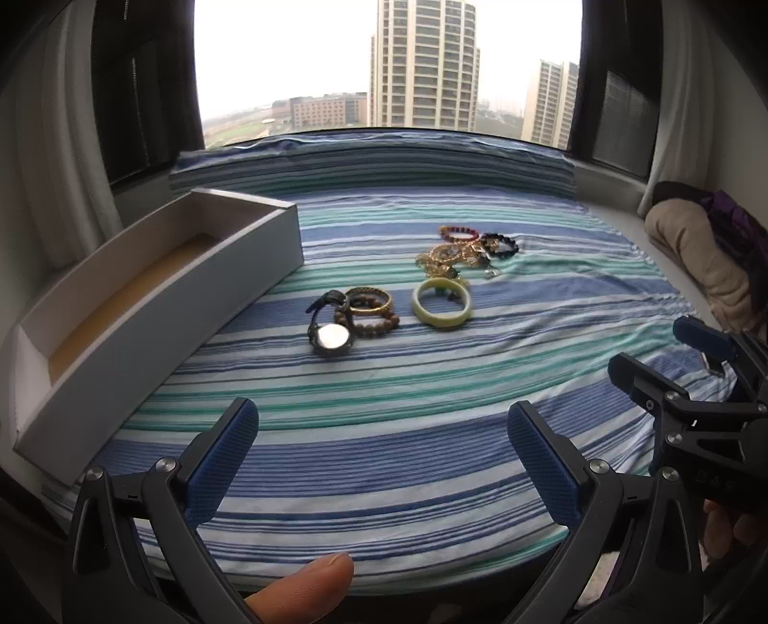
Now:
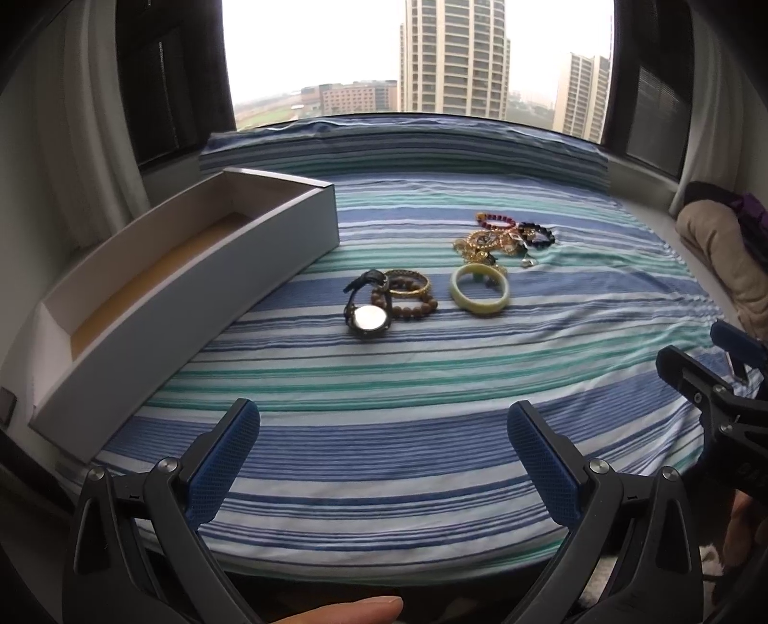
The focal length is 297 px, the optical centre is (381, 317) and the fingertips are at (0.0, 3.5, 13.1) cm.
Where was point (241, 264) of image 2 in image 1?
[208, 287]
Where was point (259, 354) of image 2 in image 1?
[228, 375]
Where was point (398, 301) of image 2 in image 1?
[360, 319]
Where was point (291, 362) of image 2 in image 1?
[258, 382]
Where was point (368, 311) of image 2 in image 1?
[332, 330]
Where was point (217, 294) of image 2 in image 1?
[185, 318]
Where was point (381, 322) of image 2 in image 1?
[344, 341]
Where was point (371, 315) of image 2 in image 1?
[334, 334]
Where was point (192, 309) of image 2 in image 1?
[163, 333]
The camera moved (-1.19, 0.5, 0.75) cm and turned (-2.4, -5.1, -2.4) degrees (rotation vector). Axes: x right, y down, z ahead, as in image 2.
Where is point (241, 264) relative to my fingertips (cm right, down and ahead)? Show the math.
Same point in image 1: (208, 287)
Lens distortion: too large to triangulate
Depth by eye ≈ 29.9 cm
Right of the camera ≈ -15.5 cm
Down from the camera ≈ -5.9 cm
Offset = (right, down, depth) - fingertips = (-15.5, -5.9, 29.9) - (0.0, 3.5, 13.1) = (-15.5, -9.4, 16.8) cm
Between the fingers? no
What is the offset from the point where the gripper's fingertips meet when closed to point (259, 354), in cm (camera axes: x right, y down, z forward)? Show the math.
Same point in image 1: (228, 375)
Lens distortion: too large to triangulate
Depth by eye ≈ 29.2 cm
Right of the camera ≈ -12.8 cm
Down from the camera ≈ 3.9 cm
Offset = (right, down, depth) - fingertips = (-12.8, 3.9, 29.2) - (0.0, 3.5, 13.1) = (-12.8, 0.4, 16.1) cm
Between the fingers? no
